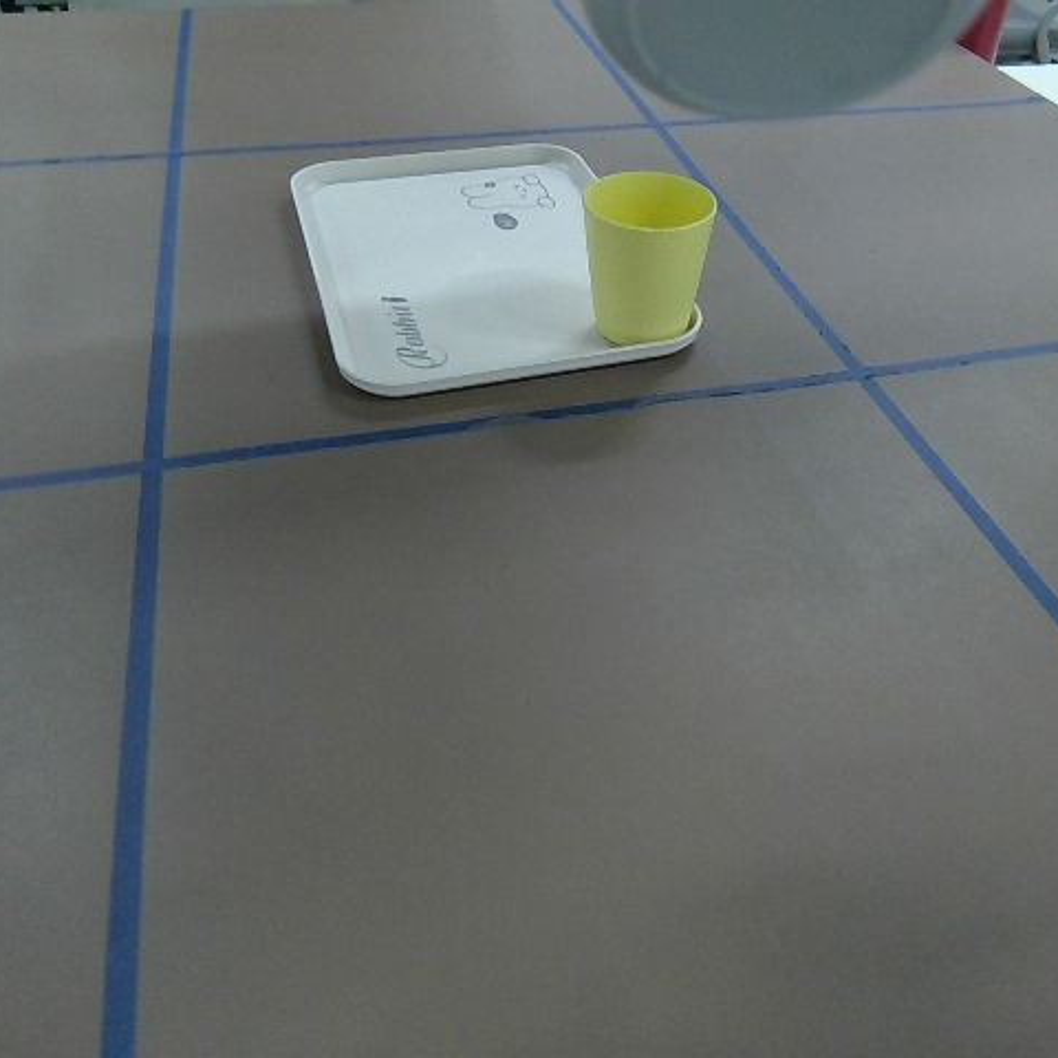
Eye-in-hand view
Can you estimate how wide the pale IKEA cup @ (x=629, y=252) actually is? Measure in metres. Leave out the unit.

0.066

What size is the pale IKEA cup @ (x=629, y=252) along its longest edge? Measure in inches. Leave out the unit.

3.9

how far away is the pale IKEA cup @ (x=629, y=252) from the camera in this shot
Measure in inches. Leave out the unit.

22.5

